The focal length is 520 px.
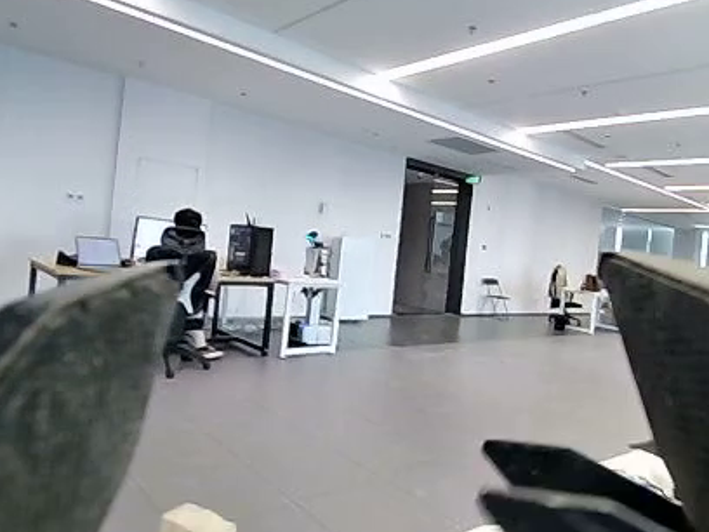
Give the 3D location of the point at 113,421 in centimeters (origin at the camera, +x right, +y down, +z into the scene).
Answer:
(-3.4, 2.2, 7.5)

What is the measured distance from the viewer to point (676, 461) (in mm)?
75

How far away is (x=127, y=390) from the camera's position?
0.256ft

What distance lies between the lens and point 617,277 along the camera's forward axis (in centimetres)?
8.7

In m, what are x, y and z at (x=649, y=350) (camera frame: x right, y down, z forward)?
(0.044, 0.013, 0.079)

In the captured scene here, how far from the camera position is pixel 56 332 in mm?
63

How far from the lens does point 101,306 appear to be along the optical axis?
70mm

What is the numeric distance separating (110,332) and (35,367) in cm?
1.3

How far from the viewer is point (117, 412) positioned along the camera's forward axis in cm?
7.5

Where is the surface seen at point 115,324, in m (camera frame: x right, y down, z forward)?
(-0.033, 0.008, 0.074)

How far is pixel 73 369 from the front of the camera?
66 mm

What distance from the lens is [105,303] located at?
2.80 inches

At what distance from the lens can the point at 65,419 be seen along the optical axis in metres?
0.065
